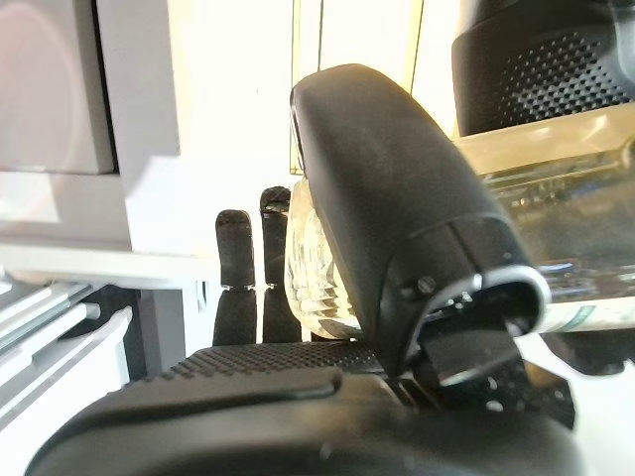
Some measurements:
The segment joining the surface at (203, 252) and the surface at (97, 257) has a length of 9 cm.
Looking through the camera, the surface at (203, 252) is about 23 cm away.
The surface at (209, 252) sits 23 cm from the camera.
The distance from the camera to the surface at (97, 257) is 25 cm.
